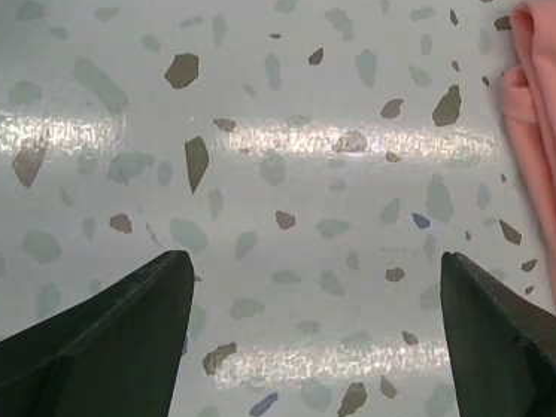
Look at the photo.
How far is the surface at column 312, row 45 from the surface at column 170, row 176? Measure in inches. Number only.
3.8

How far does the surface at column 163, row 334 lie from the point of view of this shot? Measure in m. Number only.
0.128

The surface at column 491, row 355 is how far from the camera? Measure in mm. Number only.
97

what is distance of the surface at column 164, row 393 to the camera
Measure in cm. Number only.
13.0

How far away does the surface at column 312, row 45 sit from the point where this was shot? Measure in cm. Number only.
29.4

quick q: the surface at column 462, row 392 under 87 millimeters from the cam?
no

